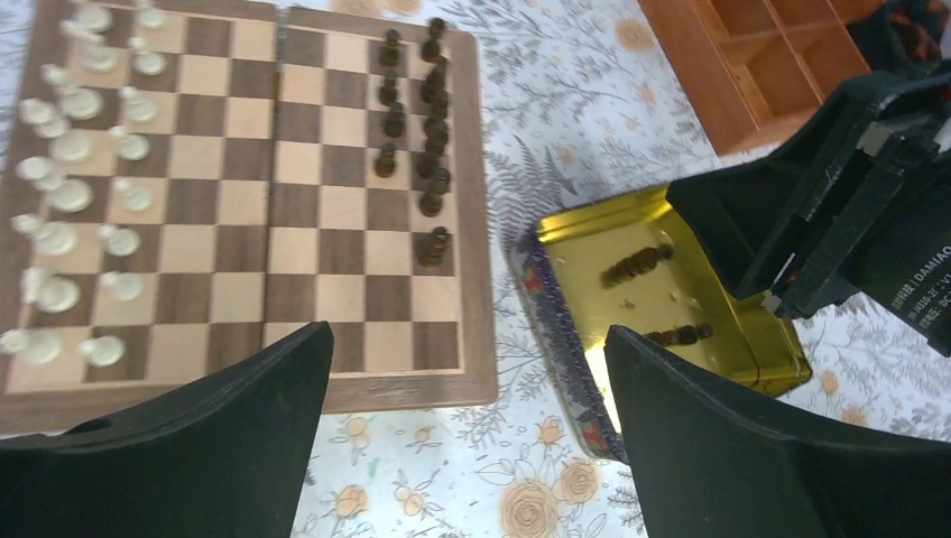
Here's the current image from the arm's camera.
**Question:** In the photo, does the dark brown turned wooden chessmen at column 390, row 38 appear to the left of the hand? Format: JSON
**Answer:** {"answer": true}

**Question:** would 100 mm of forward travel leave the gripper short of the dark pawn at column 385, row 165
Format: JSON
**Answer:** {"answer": true}

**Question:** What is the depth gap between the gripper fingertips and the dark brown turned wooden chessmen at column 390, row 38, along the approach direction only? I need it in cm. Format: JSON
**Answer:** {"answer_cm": 26.2}

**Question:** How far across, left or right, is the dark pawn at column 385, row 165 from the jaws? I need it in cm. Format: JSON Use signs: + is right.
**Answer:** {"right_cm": -5.9}

